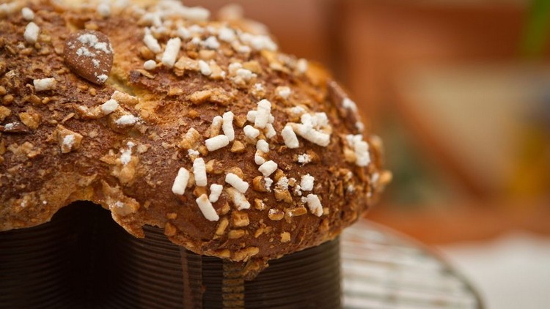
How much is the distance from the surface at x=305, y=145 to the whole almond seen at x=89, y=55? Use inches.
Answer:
3 inches
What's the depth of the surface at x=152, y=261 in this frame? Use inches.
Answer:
13 inches
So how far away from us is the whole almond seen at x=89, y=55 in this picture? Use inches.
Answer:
13 inches
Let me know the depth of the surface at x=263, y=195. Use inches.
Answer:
13 inches
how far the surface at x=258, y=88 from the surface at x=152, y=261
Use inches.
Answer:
3 inches
